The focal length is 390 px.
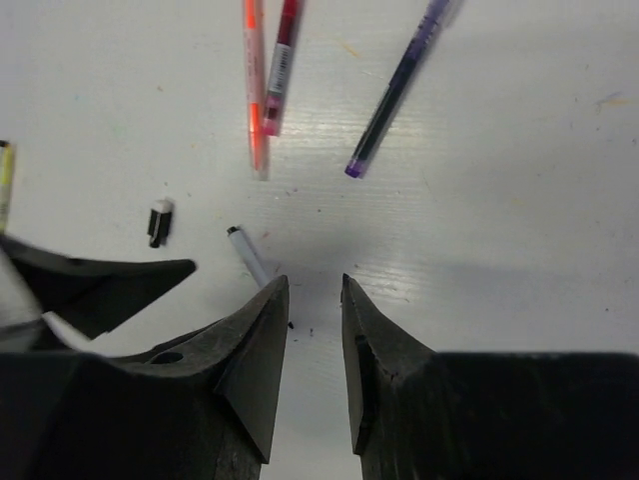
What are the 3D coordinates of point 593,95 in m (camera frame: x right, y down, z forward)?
(0.133, -0.071, 0.194)

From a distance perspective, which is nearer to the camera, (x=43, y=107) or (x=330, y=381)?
(x=330, y=381)

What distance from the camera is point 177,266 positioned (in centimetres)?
25.7

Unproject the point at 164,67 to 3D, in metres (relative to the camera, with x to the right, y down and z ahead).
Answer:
(-0.129, -0.134, 0.307)

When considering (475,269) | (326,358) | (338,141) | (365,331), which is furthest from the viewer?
(326,358)

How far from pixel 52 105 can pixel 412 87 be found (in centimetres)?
34.7

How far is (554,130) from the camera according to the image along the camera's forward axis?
0.667 feet

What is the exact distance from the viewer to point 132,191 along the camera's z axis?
0.345m

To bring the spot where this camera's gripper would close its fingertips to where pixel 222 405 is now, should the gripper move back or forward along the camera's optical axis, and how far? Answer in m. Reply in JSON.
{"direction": "back", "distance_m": 0.088}

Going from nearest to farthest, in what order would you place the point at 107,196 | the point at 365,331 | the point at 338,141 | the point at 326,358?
the point at 365,331 < the point at 338,141 < the point at 326,358 < the point at 107,196

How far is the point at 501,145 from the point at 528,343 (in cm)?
11.4

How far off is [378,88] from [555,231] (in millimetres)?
130

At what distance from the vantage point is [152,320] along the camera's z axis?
0.360m

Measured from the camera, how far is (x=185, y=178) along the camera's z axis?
316mm

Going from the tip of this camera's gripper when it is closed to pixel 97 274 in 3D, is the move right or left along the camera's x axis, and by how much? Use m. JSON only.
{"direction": "left", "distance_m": 0.118}

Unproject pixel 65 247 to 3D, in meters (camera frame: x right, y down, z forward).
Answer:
(-0.270, 0.010, 0.399)

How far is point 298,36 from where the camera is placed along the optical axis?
255 millimetres

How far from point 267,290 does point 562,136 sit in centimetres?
17.5

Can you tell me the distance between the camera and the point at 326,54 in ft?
0.818

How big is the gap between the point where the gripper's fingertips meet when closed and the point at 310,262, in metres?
0.130

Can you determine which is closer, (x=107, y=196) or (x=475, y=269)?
(x=475, y=269)

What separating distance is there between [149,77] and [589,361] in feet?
1.169

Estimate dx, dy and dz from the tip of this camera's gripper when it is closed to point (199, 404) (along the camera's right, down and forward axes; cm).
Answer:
(-1.1, 0.3, -9.9)

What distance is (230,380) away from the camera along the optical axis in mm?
65

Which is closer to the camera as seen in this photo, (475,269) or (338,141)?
(475,269)

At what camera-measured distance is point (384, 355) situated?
7.8 centimetres

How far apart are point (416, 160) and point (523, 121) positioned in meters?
0.060
